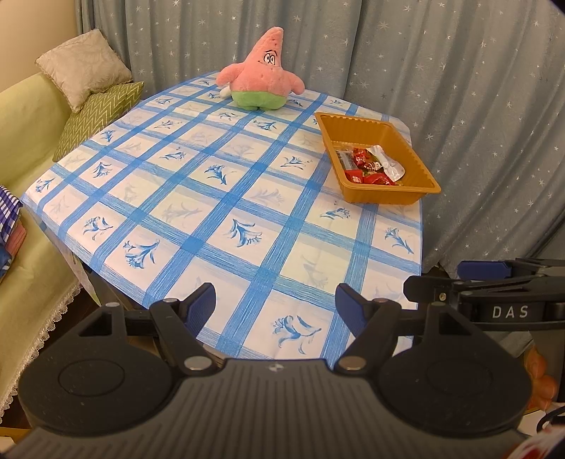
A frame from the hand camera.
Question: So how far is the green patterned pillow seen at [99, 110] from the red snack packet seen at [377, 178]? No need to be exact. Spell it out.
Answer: one thousand one hundred fifty millimetres

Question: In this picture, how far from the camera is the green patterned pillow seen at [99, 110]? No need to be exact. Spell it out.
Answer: nine hundred five millimetres

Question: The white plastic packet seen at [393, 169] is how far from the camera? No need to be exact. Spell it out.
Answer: five hundred thirty-six millimetres

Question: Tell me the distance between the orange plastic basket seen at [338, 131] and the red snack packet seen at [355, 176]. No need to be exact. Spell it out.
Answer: one hundred seventy-five millimetres

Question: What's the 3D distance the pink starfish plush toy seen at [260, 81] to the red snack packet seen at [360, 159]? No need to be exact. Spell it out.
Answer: three hundred twenty-seven millimetres

